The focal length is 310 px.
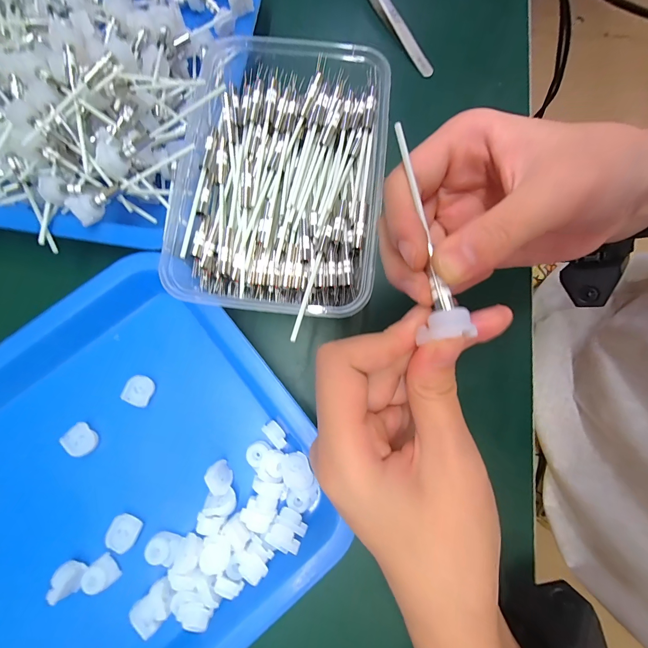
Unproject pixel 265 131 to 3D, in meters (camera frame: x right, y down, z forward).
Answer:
(-0.036, -0.120, 0.195)

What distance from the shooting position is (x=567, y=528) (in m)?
0.30

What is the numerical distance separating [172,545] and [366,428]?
0.17m

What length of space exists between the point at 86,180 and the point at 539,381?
0.47 metres

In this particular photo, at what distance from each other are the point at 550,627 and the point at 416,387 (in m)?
0.17

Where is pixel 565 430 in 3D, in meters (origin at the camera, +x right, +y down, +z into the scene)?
(0.252, 0.111, 0.329)

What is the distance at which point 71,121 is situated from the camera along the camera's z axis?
199 millimetres

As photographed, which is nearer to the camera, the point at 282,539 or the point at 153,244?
the point at 282,539

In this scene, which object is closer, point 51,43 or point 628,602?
point 51,43

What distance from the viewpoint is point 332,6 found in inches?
11.74

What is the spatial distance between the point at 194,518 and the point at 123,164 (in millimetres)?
228

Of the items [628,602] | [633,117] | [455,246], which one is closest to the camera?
[455,246]

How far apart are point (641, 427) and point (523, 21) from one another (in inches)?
14.42

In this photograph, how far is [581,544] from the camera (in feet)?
0.96

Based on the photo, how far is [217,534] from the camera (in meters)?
0.18

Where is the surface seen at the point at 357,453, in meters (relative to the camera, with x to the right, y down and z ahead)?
(0.011, 0.043, 0.103)

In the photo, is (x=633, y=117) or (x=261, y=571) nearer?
(x=261, y=571)

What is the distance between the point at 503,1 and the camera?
0.29 metres

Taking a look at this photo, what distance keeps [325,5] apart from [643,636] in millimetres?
575

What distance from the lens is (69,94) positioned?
19.4cm

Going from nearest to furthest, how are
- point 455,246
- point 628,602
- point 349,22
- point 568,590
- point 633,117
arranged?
point 455,246
point 568,590
point 628,602
point 349,22
point 633,117

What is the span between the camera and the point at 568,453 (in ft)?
1.04

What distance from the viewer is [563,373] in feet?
1.18
